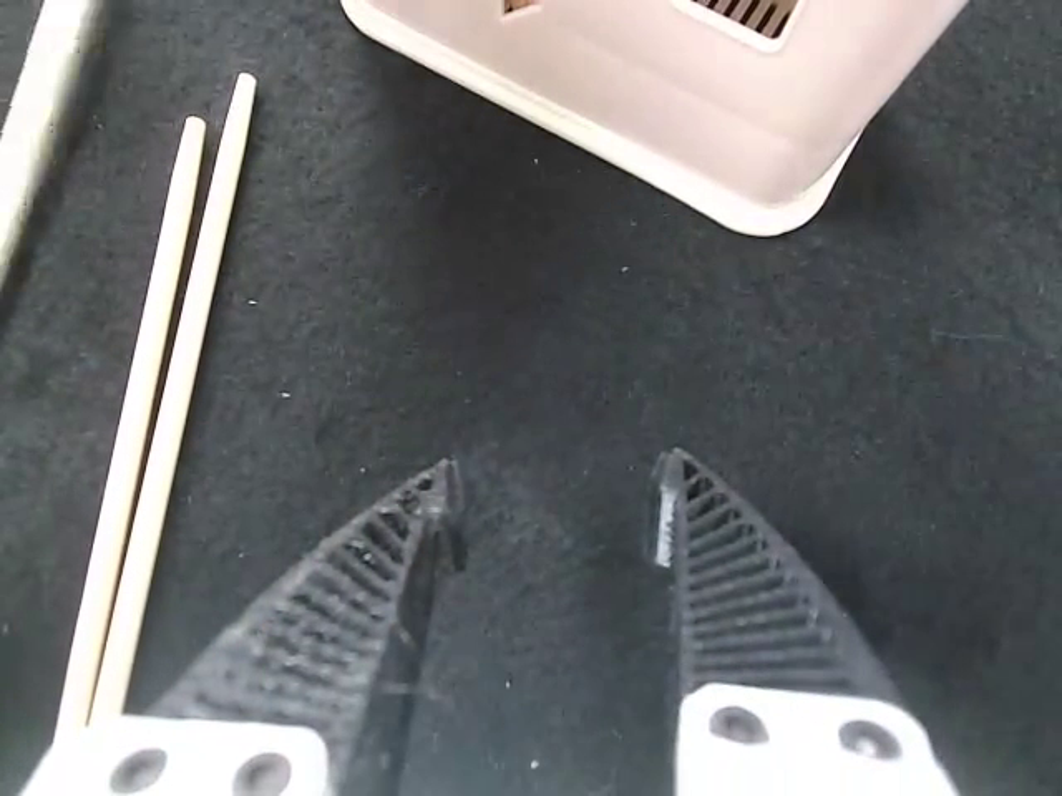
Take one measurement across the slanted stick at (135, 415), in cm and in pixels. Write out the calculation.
Actual span ≈ 14.5 cm
Edges: (69, 734), (197, 120)
Apparent span = √((197 - 69)² + (734 - 120)²) = 627 px
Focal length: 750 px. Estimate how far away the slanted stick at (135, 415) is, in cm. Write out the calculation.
Depth = focal length × actual span / apparent span = 750 × 14.5 / 627 = 17.3 cm
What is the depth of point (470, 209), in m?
0.190
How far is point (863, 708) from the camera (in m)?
0.076
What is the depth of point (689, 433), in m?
0.176
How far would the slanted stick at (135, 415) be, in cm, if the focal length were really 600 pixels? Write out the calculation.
Depth = focal length × actual span / apparent span = 600 × 14.5 / 627 = 13.9 cm
